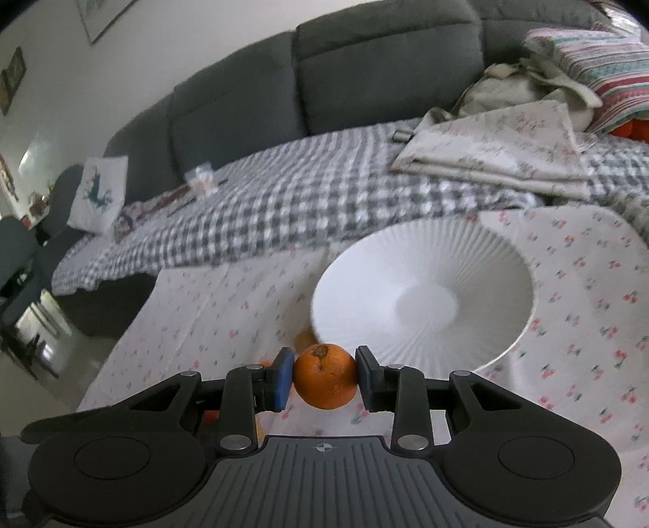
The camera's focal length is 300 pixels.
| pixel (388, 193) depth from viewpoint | 16 inches. |
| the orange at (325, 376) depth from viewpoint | 5 inches. |
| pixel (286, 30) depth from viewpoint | 34 inches. |
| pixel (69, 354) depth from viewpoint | 53 inches. |
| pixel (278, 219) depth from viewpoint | 19 inches. |
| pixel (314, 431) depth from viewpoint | 9 inches. |
